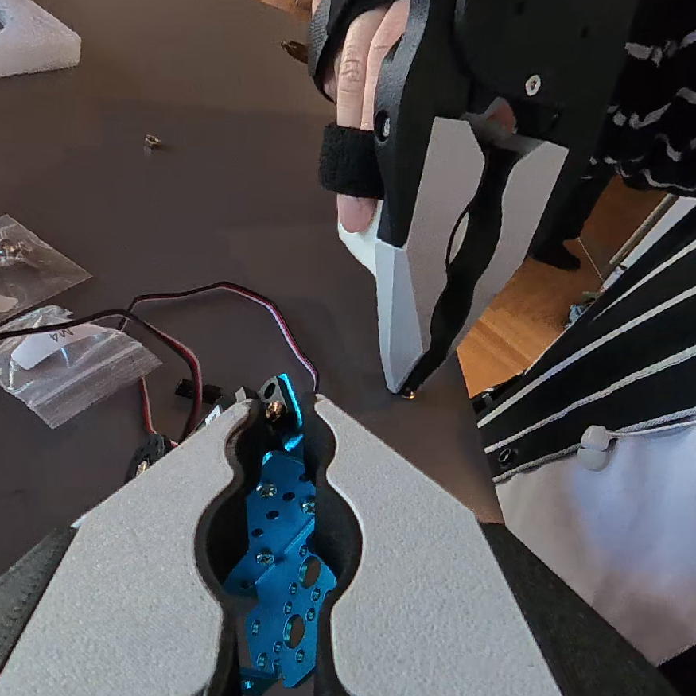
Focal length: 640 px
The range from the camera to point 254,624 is 0.15m.
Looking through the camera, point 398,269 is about 0.24m away.
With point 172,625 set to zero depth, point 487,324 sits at 2.45m.
